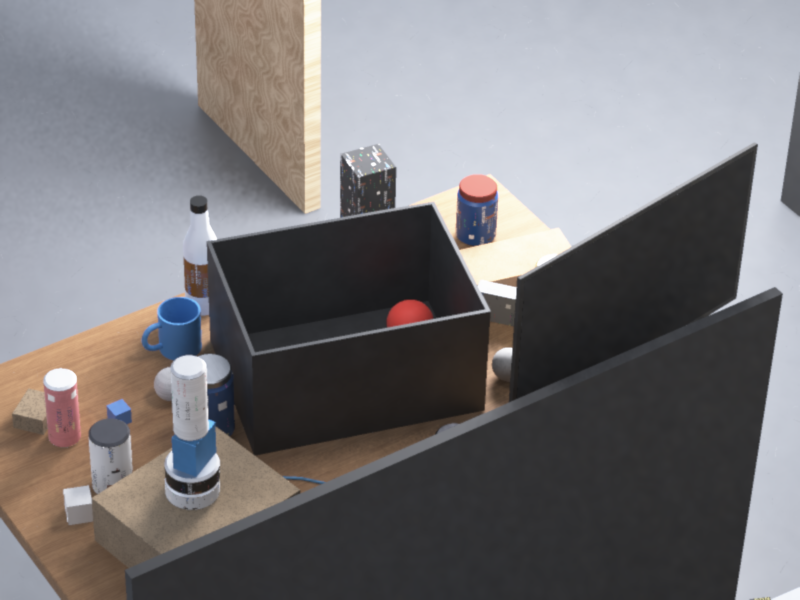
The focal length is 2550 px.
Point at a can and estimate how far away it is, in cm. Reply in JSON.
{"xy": [109, 453], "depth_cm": 403.1}
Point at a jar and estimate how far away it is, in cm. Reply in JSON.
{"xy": [477, 210], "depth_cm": 455.1}
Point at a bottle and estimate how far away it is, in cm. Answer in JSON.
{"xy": [197, 253], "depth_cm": 435.9}
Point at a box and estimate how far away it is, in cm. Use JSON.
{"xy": [194, 452], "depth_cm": 387.4}
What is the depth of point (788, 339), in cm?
548.9
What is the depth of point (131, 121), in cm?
603.8
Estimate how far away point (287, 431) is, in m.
4.171
